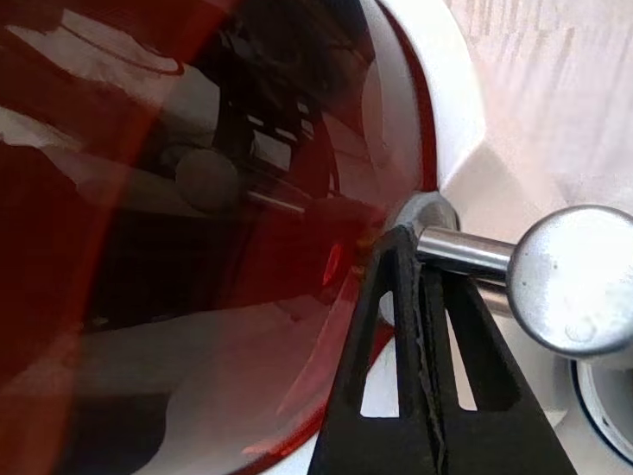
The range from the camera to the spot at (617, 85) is 14 inches.
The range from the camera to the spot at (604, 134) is 14 inches.
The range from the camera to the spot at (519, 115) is 15 inches.
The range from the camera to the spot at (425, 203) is 5 inches.
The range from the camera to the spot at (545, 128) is 15 inches.
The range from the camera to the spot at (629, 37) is 14 inches.
